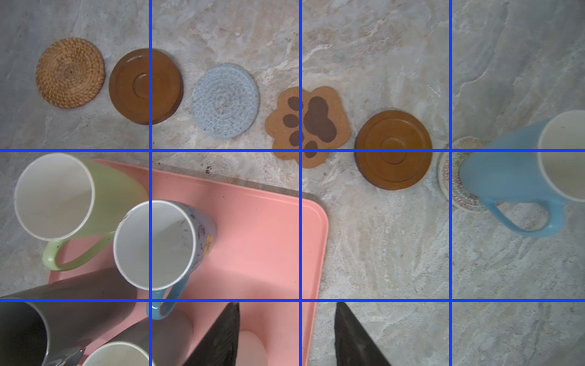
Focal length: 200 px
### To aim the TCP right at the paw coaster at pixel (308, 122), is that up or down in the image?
up

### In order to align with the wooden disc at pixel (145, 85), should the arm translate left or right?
left

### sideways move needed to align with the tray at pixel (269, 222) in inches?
0.6 in to the left

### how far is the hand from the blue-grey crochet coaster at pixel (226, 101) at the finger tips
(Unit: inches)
11.9 in

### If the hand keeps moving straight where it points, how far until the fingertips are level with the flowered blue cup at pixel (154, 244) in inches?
5.5 in

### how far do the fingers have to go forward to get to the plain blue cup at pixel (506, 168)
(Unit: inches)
5.9 in

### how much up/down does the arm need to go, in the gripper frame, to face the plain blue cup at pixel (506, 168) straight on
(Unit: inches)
0.5 in up

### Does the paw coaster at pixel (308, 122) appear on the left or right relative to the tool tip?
right

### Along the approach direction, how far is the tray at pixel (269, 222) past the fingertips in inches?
7.7 in

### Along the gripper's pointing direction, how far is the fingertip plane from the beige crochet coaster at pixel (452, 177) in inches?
8.6 in

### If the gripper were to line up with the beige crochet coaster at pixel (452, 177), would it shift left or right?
right

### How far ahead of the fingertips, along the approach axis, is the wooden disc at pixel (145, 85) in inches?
11.7 in

